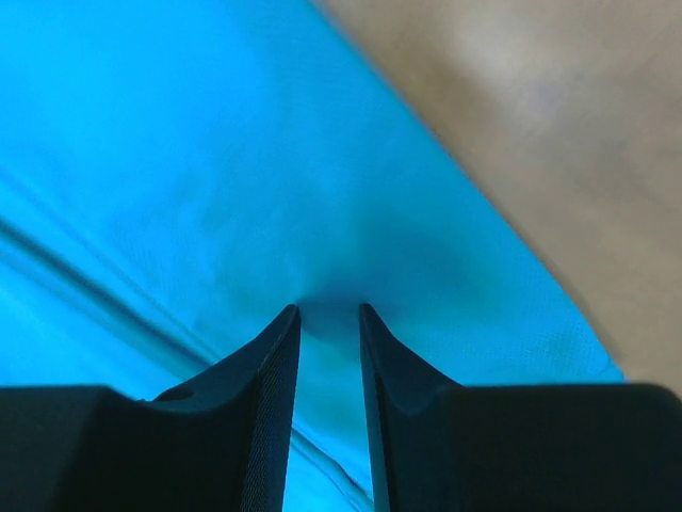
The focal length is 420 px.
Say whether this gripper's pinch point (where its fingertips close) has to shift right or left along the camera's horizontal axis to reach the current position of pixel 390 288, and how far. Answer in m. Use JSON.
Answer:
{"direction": "right", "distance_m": 0.021}

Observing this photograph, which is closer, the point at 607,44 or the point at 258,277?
the point at 607,44

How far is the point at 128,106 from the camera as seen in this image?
4.89 inches

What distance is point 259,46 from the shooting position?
4.40 inches

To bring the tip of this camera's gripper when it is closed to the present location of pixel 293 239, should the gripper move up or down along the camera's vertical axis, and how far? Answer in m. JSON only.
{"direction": "up", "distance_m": 0.026}

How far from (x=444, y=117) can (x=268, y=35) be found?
52 millimetres

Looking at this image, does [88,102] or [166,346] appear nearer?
[88,102]

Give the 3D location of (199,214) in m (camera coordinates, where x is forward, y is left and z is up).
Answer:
(0.138, 0.047, 0.015)

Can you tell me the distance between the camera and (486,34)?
107mm

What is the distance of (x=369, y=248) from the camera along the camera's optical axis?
13.6 cm

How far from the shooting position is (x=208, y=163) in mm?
129

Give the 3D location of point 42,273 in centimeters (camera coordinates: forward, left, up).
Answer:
(15.9, 11.5, -0.6)

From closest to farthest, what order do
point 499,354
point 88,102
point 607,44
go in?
point 607,44 → point 88,102 → point 499,354

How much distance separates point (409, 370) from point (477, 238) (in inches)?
2.34

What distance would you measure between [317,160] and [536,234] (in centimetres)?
7.1

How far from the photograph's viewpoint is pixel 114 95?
123 mm

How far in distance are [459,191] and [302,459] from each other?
138mm

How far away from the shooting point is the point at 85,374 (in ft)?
0.593

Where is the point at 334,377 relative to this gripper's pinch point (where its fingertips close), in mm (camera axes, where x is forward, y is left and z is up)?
(15, -2, -27)

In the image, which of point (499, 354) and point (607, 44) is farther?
point (499, 354)

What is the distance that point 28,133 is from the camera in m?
0.133

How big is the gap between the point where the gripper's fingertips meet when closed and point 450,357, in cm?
4.7

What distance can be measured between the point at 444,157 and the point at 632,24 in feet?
0.177

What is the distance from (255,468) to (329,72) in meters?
0.096

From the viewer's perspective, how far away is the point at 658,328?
141 mm

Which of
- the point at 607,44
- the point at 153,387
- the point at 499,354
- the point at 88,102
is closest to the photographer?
the point at 607,44

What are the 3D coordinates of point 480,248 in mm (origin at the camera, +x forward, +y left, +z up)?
(132, -43, 3)
